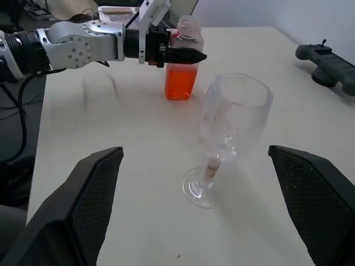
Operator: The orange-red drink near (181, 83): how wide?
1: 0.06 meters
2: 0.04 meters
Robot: 1
